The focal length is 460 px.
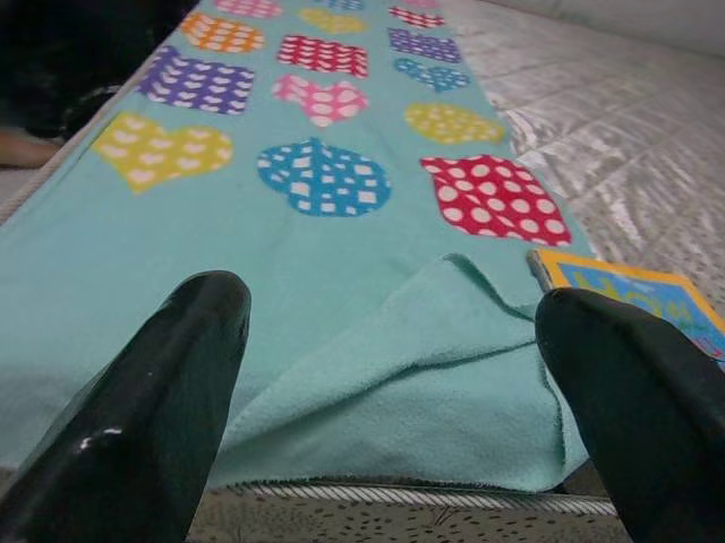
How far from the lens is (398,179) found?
47.0 centimetres

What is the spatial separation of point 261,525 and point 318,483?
64 mm

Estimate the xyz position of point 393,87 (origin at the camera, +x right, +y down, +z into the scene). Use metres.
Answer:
(0.031, -0.265, 0.663)

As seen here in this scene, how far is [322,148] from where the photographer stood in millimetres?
486

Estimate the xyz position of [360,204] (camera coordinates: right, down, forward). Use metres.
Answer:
(-0.010, -0.062, 0.421)

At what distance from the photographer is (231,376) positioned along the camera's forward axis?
90 millimetres

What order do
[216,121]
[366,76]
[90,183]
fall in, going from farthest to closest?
[366,76]
[216,121]
[90,183]

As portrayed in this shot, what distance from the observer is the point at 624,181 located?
596mm

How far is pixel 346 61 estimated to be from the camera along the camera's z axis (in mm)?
700

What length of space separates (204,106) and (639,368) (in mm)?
523

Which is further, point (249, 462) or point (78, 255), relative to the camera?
point (78, 255)

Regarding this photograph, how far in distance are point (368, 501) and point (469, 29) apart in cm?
103.5

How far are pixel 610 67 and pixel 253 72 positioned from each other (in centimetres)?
85.2

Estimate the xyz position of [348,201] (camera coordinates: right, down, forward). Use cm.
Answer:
(-2.1, -6.4, 42.0)

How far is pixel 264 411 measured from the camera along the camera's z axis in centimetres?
25.2

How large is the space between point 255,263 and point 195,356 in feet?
0.892

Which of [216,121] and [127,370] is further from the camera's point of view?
[216,121]

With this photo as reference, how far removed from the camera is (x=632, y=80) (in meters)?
1.002

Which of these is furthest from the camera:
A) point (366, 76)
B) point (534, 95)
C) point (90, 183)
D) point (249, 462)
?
point (534, 95)

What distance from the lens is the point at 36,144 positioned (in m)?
0.941

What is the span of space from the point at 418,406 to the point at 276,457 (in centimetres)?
8.6

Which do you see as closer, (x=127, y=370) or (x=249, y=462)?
(x=127, y=370)

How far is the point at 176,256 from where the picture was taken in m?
0.322
